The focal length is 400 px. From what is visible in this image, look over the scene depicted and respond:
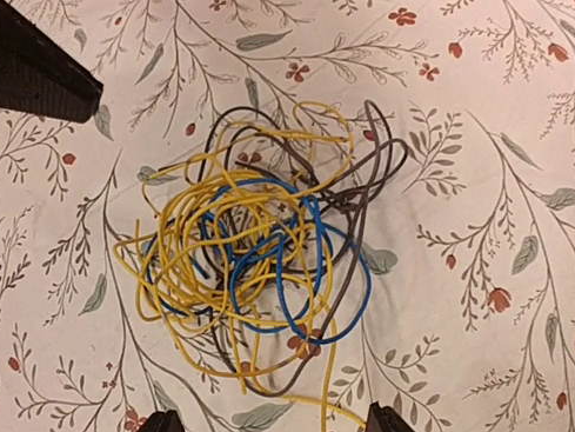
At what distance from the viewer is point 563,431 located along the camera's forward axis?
14.3 centimetres

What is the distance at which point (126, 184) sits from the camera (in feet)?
0.701

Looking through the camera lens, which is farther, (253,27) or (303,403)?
(253,27)

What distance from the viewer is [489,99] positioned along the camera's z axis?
0.200 metres

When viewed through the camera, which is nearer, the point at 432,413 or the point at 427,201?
the point at 432,413

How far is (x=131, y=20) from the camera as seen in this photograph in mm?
257

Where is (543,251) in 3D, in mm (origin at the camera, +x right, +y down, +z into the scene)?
(128, 17, 171)

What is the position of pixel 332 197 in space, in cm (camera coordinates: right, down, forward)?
(2.2, -0.9, 19.3)

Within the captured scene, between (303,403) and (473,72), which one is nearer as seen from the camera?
(303,403)

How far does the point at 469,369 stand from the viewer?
0.529ft

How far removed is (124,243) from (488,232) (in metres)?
0.187

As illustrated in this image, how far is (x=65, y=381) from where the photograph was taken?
0.600 feet

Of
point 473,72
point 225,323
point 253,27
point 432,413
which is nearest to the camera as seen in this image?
point 432,413

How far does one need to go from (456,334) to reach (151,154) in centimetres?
18.5

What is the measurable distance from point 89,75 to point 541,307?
202 mm

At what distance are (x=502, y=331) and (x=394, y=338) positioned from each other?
0.053m

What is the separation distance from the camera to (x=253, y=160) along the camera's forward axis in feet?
0.678

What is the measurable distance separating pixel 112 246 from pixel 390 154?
15.5cm

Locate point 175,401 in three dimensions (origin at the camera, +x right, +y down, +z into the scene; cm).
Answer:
(-5.3, 9.0, 17.4)

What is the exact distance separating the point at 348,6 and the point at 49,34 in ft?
0.791

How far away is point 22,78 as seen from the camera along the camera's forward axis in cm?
7.5

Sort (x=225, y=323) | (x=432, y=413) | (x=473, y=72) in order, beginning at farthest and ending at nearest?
1. (x=473, y=72)
2. (x=225, y=323)
3. (x=432, y=413)

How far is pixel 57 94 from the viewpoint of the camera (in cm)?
8.0
